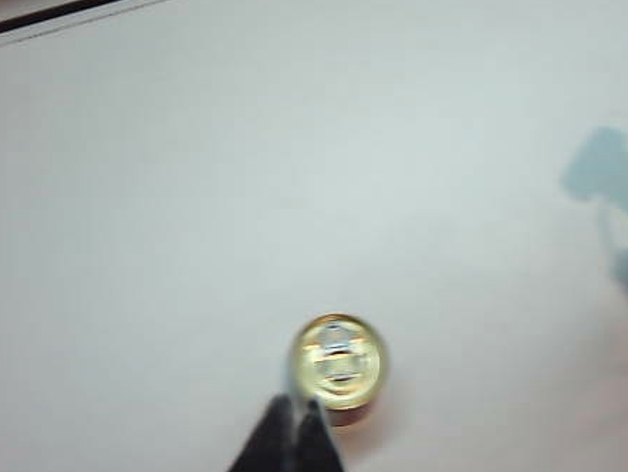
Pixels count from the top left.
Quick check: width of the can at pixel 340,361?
The span of the can at pixel 340,361 from edge to edge is 51 millimeters.

